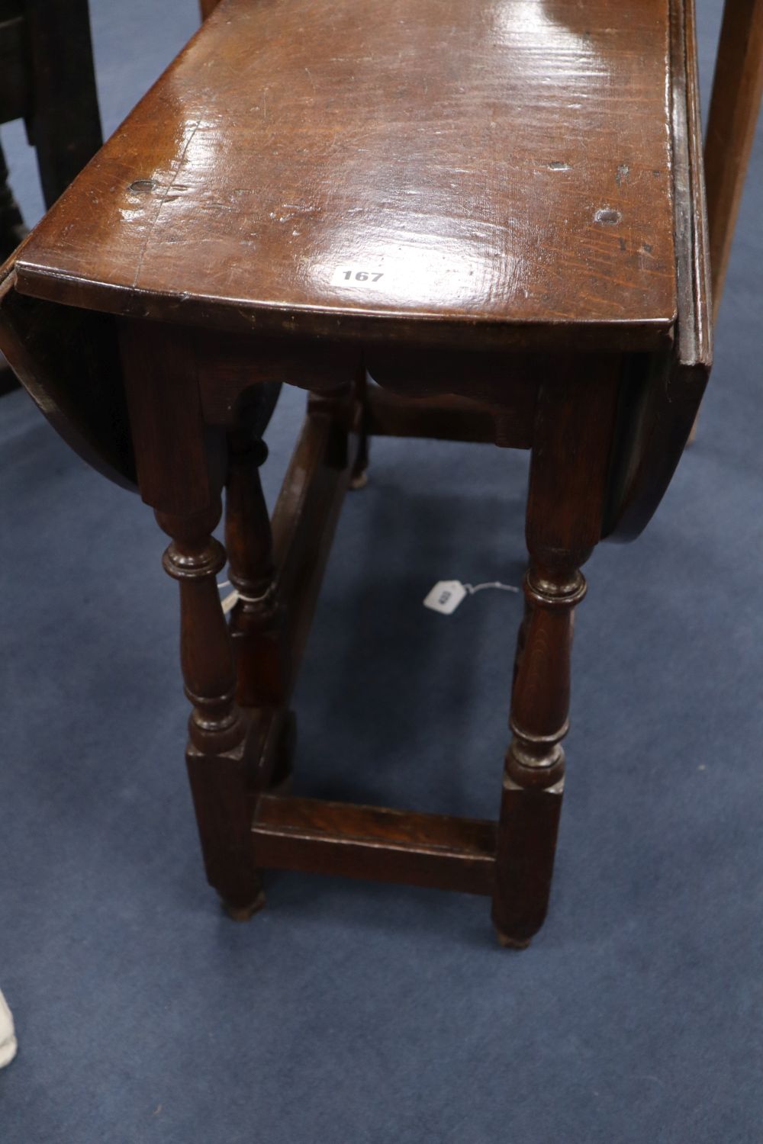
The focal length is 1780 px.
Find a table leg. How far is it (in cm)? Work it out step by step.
Position in the image: (548, 634)
Edges: (511, 945), (589, 359)
Apparent size = √((589 − 511)² + (945 − 359)²) = 591 px
Actual size ≈ 60.0 cm
Depth = focal length × actual size ÷ apparent size = 1780 × 60.0 ÷ 591 = 180.7 cm
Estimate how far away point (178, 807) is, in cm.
223.4
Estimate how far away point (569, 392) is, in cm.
163.5
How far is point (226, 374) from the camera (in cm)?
166.9
